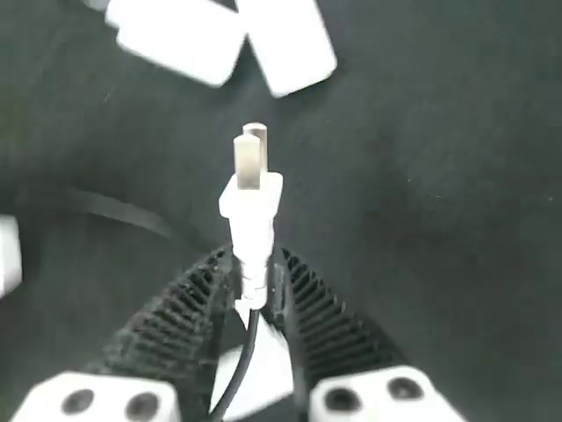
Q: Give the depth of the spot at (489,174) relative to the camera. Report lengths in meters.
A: 0.224 meters.
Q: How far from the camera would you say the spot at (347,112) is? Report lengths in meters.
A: 0.210 meters.
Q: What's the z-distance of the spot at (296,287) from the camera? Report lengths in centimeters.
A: 11.3 centimeters.
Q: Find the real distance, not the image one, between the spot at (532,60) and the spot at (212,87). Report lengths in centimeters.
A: 17.0 centimeters.
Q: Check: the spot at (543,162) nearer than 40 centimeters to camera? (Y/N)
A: Y.
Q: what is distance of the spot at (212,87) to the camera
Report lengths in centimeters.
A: 20.2 centimeters.
